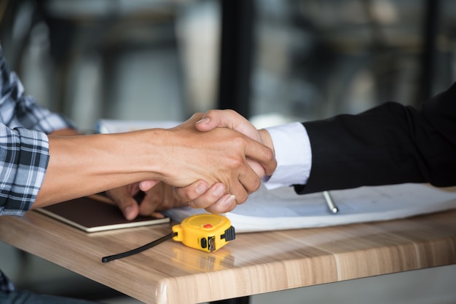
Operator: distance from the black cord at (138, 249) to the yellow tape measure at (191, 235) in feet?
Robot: Roughly 0.2ft.
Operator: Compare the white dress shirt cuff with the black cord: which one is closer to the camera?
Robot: The black cord.
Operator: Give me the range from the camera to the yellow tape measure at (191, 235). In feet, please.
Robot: Roughly 3.8ft.
